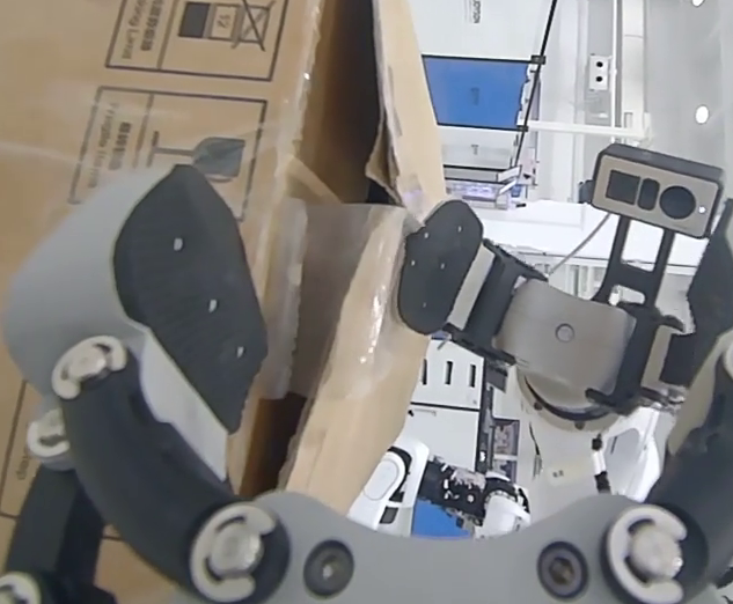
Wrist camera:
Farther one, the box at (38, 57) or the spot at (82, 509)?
Probably the box at (38, 57).
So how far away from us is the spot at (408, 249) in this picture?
Looks like 228 millimetres.
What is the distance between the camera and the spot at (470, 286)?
Close to 251 millimetres.
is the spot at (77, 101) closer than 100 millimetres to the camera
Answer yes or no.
No.
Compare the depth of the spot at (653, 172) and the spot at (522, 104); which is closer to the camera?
The closer one is the spot at (653, 172).
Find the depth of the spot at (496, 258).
Its depth is about 255 millimetres.
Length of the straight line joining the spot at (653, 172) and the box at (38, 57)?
About 271 millimetres, straight-line.
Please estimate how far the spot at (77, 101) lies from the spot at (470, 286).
Straight line: 168 millimetres.
